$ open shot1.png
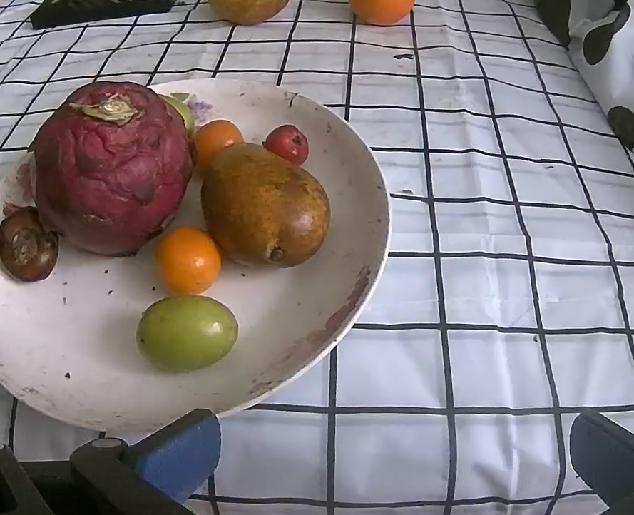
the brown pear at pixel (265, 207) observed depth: 21.5 cm
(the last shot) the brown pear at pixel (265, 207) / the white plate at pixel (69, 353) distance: 10.6 cm
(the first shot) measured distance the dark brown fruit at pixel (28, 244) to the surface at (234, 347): 11.0 cm
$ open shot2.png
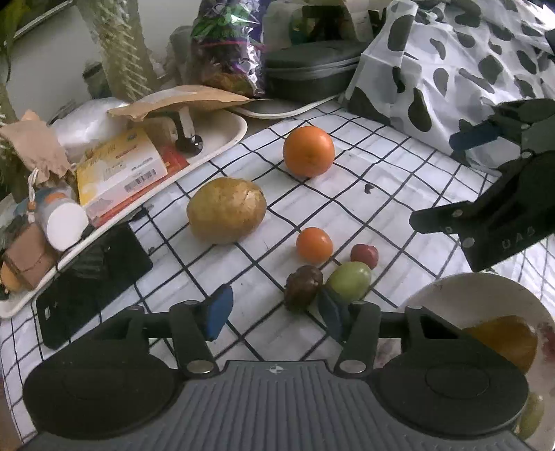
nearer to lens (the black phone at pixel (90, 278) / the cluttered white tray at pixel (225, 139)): the black phone
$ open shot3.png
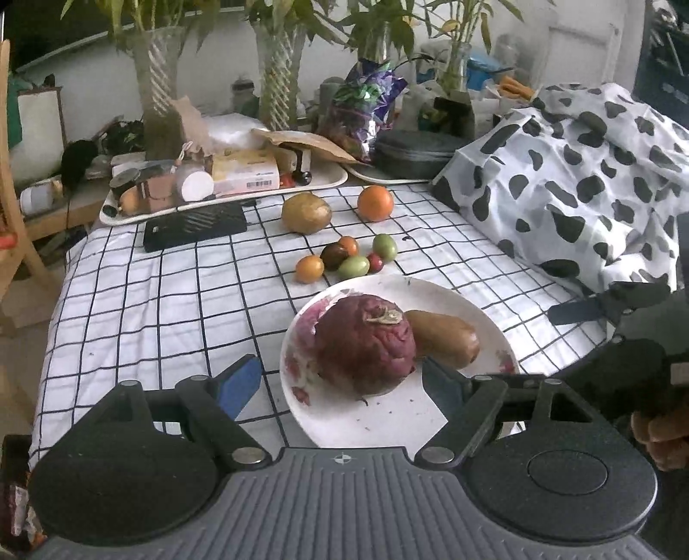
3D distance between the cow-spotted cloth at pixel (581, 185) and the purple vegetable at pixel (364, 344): 57.0 cm
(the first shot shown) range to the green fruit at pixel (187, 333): 19.5 cm
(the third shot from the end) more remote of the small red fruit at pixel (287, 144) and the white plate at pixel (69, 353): the small red fruit
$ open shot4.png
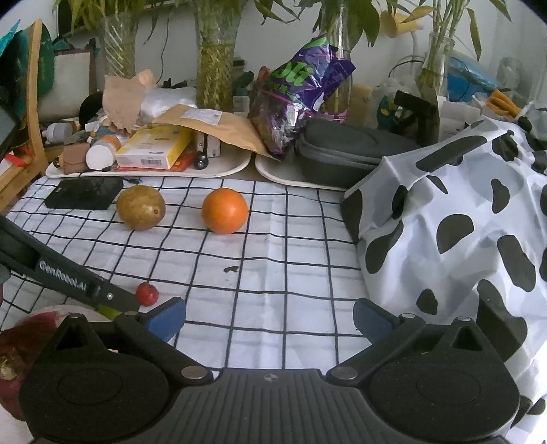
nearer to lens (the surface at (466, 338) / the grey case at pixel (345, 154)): the surface at (466, 338)
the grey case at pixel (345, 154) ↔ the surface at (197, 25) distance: 36.2 cm
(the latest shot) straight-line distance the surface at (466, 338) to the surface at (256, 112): 42.7 cm
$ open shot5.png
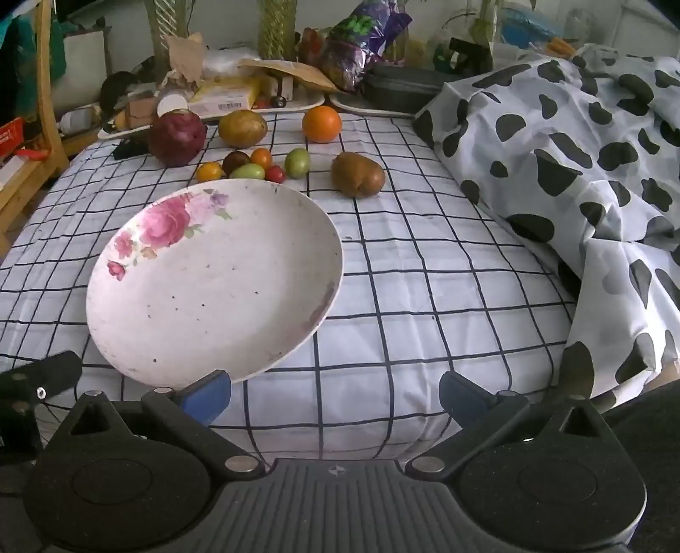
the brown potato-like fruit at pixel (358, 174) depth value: 29.4 cm
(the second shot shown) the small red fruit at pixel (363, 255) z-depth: 18.3 cm
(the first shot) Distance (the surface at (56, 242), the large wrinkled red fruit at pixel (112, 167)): 5.7 cm
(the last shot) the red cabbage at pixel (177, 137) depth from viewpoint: 31.3 cm
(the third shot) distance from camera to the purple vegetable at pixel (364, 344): 20.8 cm
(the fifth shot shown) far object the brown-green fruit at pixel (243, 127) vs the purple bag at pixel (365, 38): the purple bag
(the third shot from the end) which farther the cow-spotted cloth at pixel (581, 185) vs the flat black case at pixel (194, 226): the cow-spotted cloth
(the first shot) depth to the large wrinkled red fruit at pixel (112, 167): 20.4 cm
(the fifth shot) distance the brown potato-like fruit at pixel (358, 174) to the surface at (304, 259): 11.2 cm
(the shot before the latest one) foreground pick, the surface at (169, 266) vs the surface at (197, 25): the surface at (169, 266)
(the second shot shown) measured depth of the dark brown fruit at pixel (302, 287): 16.5 cm
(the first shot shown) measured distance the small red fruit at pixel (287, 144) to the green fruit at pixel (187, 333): 11.2 cm
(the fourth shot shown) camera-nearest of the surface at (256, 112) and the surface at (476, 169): the surface at (476, 169)
